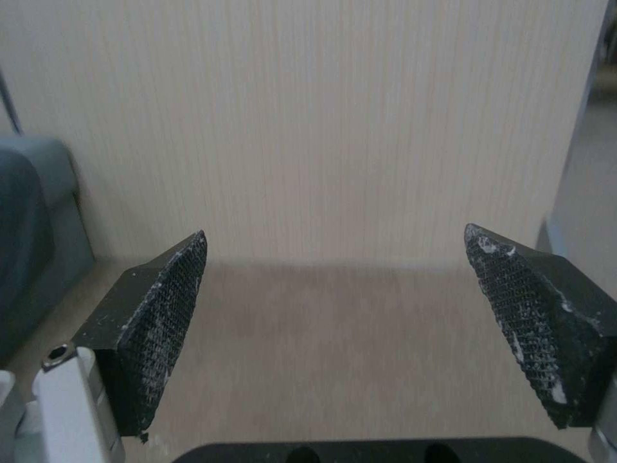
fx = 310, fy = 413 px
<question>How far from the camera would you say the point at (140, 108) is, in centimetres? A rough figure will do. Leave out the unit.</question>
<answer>71</answer>
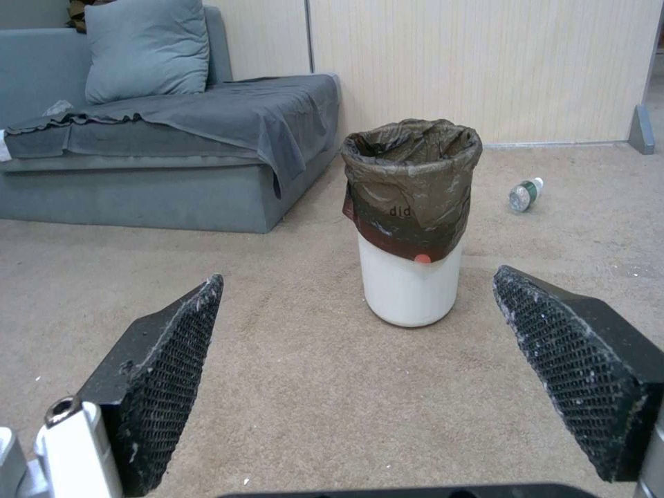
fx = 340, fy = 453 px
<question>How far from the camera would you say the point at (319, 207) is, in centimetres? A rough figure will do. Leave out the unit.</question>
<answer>113</answer>
